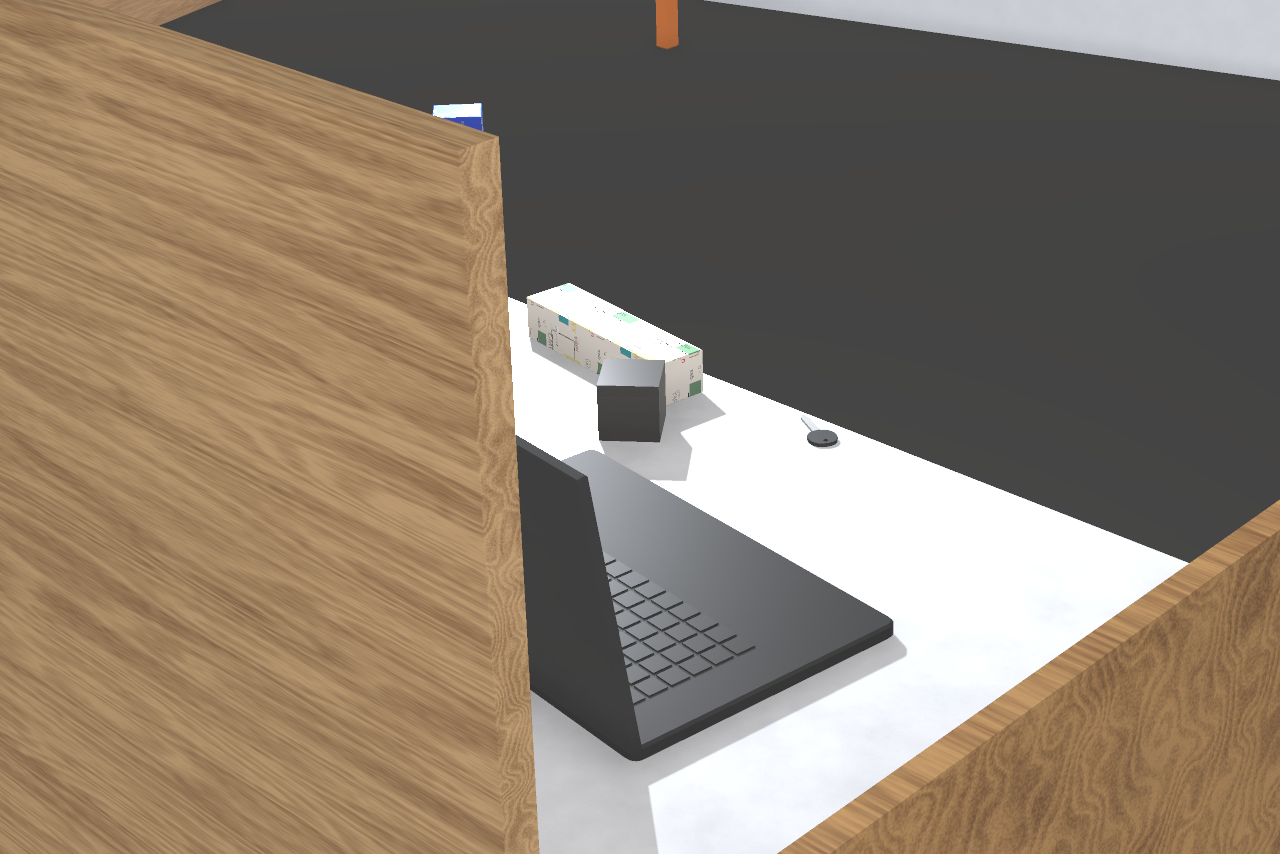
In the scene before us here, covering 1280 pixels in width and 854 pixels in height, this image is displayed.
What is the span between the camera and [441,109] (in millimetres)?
1978

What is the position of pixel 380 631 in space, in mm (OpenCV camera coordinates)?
(-111, 88, 956)

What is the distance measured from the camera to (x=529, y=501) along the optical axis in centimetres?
135.0

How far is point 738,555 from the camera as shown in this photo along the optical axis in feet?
5.29

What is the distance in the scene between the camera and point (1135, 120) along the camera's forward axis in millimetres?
4655

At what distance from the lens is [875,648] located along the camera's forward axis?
1.52m

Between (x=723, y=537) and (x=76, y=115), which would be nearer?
(x=76, y=115)

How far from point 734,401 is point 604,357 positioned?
121 mm

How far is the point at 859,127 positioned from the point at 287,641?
3.77 m

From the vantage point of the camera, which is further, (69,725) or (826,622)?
(826,622)

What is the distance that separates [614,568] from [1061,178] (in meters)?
2.96

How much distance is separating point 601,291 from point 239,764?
9.425ft

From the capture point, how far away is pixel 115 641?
1.14 meters

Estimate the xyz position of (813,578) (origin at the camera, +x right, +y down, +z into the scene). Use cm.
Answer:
(12.3, 10.8, 158.1)

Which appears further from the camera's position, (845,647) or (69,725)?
(845,647)

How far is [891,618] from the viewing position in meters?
1.55

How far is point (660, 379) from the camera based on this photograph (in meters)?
1.79

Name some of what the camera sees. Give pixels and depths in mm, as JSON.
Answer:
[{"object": "box", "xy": [611, 337], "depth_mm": 1885}, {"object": "block", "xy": [631, 400], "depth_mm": 1784}]
